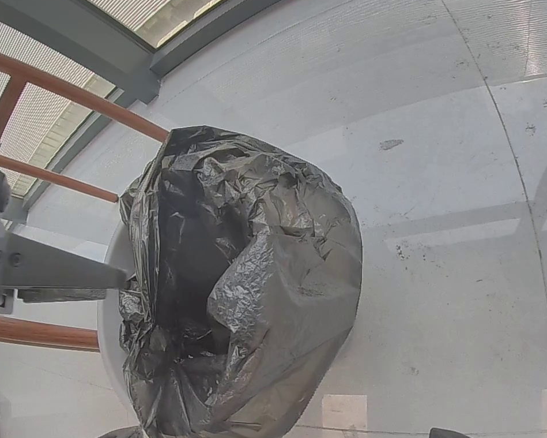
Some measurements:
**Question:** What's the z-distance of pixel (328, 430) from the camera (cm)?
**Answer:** 32.3 cm.

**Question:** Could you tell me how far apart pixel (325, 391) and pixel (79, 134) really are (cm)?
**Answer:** 142.9 cm.

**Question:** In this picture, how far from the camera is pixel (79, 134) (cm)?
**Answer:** 122.8 cm.

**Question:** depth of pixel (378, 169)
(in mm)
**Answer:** 434 mm.

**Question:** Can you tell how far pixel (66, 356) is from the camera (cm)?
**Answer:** 79.8 cm.

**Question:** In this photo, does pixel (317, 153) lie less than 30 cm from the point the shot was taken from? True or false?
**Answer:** False.

